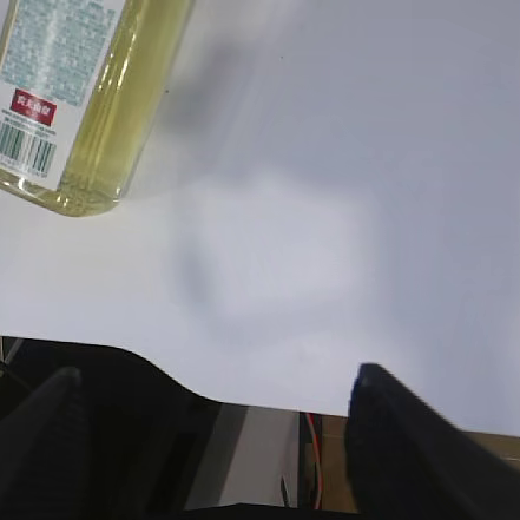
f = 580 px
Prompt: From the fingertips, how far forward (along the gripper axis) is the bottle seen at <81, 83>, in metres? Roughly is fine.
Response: 0.13

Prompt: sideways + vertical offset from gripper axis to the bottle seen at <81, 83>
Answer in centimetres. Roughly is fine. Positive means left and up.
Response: (+5, +4)

